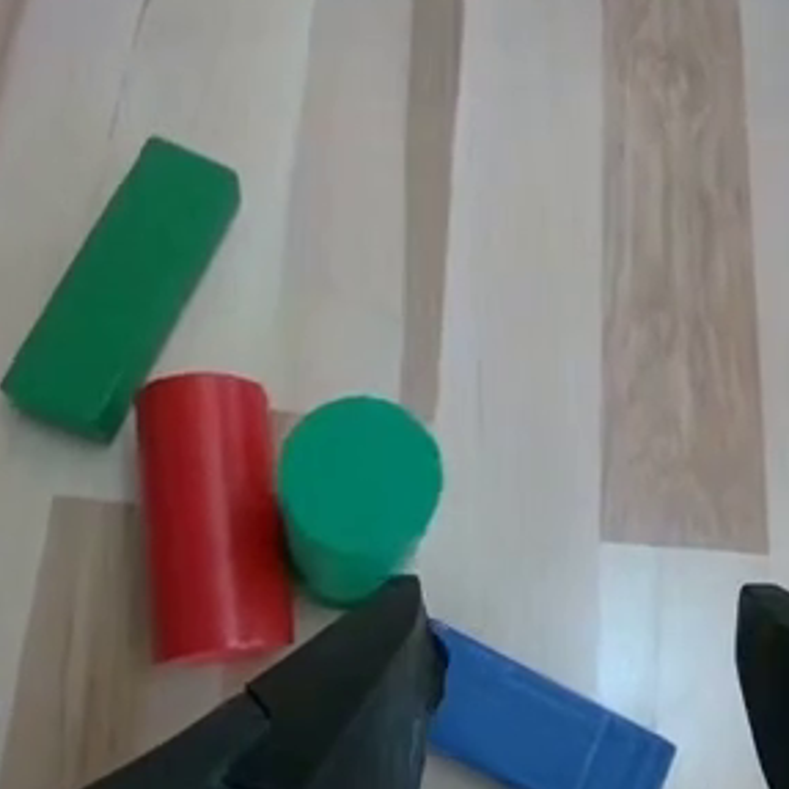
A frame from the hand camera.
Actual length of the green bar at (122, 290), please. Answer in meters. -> 0.075 m.
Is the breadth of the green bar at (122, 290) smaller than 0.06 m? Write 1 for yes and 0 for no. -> 1
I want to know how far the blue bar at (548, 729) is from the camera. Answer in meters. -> 0.196 m.
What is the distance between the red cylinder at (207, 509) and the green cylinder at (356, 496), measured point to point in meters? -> 0.044 m.
